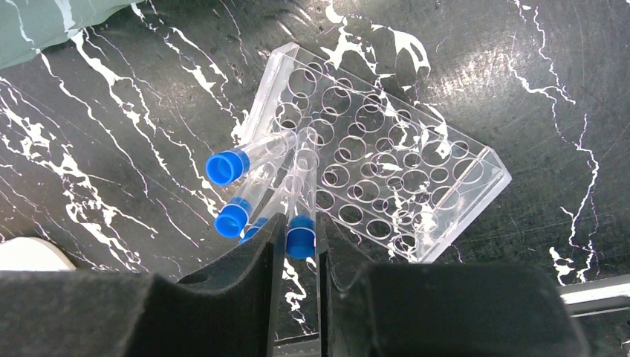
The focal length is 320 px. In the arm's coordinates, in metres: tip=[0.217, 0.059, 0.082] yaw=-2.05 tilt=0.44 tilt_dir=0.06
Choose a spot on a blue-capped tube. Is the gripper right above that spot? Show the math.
Blue-capped tube: pixel (228, 163)
Where the gripper would land: (298, 219)
Offset right in the picture ~ -0.024 m
Offset up in the picture ~ 0.031 m
Picture right, in the arm's axes = (cos(yaw), sin(yaw)) = (cos(-2.05), sin(-2.05)) = (-0.461, -0.887)
Picture up, in the arm's axes = (-sin(yaw), cos(yaw)) = (0.887, -0.461)
Move = offset right * picture right + offset up * picture up = -0.024 * (-0.461, -0.887) + 0.031 * (0.887, -0.461) = (0.039, 0.007) m
New position = tip + move = (0.217, 0.059) + (0.039, 0.007) = (0.256, 0.066) m
Distance to move = sqrt(0.039**2 + 0.007**2) = 0.040 m
Lined up (within 0.02 m)? 0.040 >= 0.02, so no
